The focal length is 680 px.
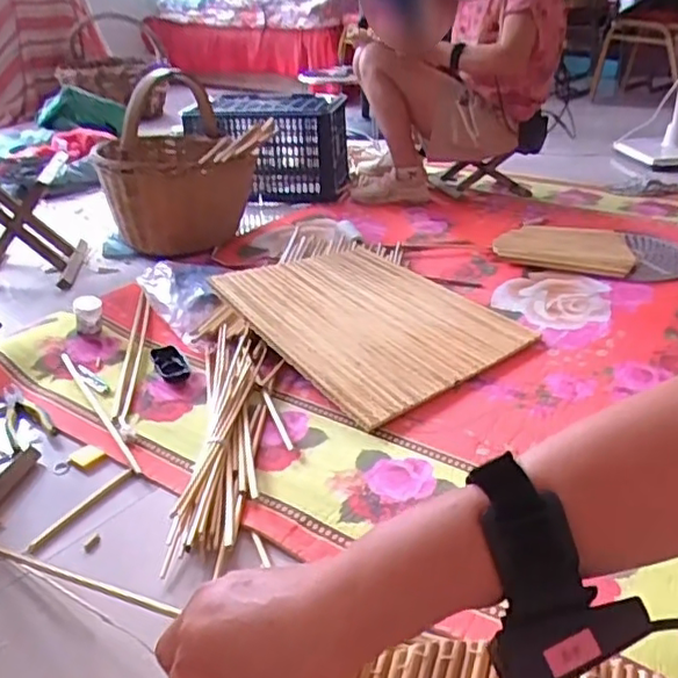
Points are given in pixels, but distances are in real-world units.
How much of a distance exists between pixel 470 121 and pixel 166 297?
0.873 metres

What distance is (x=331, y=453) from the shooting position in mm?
1013

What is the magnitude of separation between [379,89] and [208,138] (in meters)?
0.475

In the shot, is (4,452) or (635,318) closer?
(4,452)

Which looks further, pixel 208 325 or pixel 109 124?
pixel 109 124

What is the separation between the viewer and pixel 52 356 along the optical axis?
1255 millimetres

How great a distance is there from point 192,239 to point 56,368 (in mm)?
536

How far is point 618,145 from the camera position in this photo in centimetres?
221.2

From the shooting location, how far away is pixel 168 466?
3.292 feet

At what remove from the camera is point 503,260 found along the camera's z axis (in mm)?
1531

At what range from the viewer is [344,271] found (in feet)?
4.633

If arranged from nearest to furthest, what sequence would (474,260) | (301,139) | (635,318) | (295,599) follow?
(295,599) → (635,318) → (474,260) → (301,139)

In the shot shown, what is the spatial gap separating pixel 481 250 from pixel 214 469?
0.898 metres

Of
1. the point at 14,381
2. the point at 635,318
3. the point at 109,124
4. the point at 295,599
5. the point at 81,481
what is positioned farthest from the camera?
the point at 109,124

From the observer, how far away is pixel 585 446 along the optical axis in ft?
1.035

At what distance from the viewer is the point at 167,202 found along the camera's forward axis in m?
1.526

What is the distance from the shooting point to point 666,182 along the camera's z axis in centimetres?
195.2

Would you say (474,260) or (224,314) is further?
(474,260)

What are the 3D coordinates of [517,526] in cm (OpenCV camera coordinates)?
(7.9, 8.4, 30.4)

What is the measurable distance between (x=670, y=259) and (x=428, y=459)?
904mm

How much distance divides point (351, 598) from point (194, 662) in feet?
0.256

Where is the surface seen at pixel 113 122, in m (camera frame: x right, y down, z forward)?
(-0.893, -0.856, 2.693)

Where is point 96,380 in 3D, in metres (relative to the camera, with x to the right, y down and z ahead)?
(-0.428, 0.073, 1.205)
